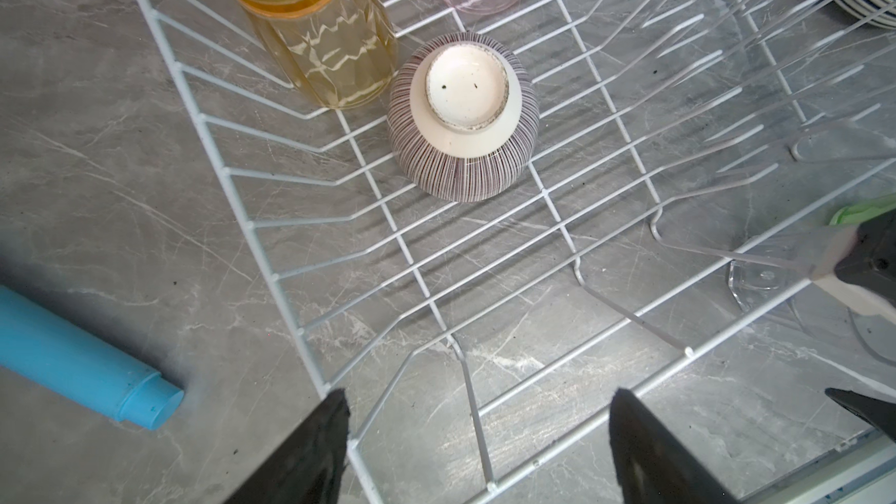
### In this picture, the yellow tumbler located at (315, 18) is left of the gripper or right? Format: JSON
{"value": "left"}

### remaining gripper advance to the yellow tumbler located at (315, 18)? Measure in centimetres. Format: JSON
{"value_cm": 13.9}

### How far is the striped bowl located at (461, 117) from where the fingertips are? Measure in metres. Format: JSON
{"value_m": 0.153}

